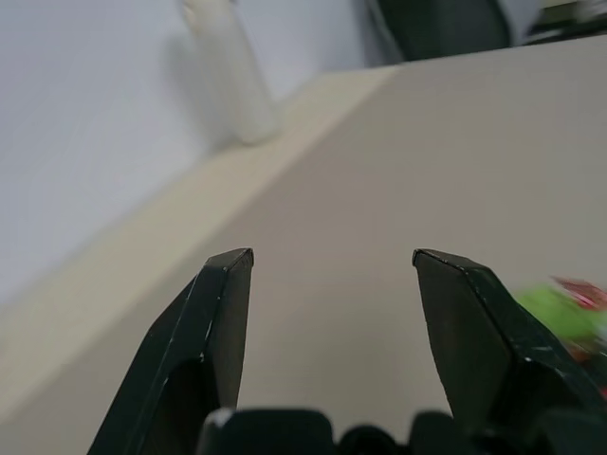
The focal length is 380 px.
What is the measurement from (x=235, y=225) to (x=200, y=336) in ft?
1.157

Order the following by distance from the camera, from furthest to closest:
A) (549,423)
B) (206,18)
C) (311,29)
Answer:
(311,29), (206,18), (549,423)

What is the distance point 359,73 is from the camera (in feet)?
2.504

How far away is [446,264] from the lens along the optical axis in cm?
8.2

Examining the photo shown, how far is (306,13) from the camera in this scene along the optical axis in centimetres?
74.9

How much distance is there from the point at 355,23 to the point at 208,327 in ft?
3.010

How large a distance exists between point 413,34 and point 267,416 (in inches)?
36.03

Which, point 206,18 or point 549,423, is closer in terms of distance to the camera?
point 549,423

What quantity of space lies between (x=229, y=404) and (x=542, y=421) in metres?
0.052

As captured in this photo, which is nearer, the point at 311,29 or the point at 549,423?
the point at 549,423

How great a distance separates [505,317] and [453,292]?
0.014 metres

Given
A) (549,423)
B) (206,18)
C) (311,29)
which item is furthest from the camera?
(311,29)

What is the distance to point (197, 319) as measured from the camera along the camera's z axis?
0.211 ft

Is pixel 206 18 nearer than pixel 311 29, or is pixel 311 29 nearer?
pixel 206 18

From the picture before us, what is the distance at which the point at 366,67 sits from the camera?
0.884m

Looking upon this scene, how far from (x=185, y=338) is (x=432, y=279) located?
0.193ft

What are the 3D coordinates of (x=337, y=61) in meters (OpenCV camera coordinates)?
(0.075, -0.378, 0.833)

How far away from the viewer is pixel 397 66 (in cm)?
73.7

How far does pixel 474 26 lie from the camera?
32.80 inches

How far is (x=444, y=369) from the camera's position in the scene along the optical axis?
0.267ft

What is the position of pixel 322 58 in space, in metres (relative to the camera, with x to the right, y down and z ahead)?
(0.041, -0.372, 0.807)

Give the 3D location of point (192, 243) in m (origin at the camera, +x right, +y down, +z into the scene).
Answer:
(-0.122, 0.015, 0.409)

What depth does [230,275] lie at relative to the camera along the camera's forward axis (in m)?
0.075
